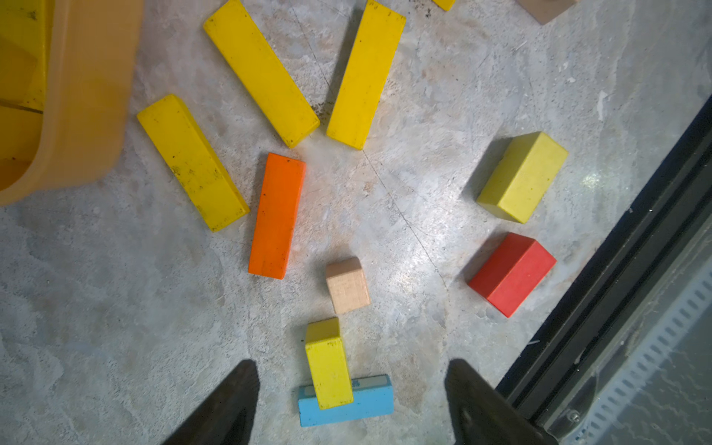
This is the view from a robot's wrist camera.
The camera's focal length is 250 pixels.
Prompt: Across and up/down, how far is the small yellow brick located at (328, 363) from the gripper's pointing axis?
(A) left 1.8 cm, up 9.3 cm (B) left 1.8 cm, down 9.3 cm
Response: B

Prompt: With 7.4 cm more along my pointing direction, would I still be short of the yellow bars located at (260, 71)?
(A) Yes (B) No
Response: A

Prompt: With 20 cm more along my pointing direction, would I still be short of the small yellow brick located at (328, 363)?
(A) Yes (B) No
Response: B

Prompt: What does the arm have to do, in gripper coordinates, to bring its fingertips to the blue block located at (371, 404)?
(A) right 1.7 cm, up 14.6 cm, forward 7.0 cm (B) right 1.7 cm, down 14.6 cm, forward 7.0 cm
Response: B

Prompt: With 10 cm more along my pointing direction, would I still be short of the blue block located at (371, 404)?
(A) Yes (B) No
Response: B

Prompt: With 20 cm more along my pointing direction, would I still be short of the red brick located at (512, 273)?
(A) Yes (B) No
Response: B

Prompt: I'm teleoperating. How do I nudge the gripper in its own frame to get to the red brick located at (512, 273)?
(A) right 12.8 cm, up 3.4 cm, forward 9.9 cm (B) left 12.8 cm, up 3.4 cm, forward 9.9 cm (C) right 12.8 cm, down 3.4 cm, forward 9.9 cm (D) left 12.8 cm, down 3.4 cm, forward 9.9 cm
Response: C

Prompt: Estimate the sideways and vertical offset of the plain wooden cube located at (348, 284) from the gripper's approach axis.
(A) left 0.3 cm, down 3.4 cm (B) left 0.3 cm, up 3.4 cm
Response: A

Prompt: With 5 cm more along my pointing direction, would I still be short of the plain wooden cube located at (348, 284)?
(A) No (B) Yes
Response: B

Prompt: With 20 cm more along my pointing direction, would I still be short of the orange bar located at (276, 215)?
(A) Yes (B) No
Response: B

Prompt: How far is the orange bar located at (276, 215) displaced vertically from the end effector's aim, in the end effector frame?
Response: up 0.8 cm

